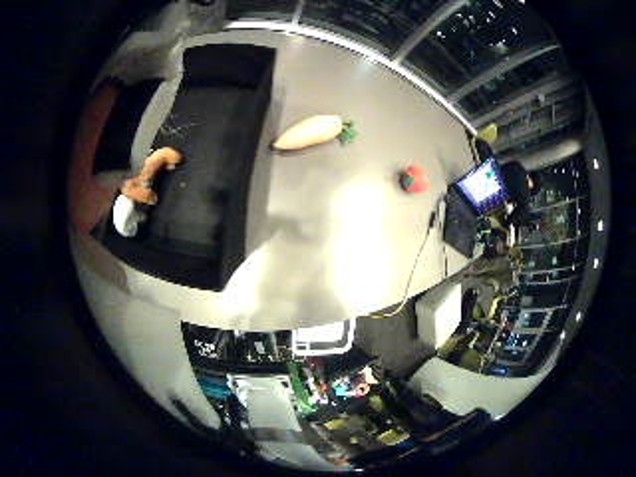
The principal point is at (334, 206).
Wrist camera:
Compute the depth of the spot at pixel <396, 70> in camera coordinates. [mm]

about 1294 mm

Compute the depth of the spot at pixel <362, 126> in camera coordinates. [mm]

about 418 mm

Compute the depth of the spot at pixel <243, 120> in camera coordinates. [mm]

about 274 mm

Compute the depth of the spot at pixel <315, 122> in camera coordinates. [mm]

about 291 mm

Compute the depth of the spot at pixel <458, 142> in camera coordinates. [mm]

about 736 mm

